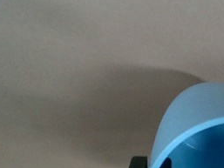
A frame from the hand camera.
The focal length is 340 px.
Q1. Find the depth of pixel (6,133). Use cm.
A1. 27.0

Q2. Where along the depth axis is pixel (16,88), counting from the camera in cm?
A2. 25.8

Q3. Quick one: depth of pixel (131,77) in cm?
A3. 24.7

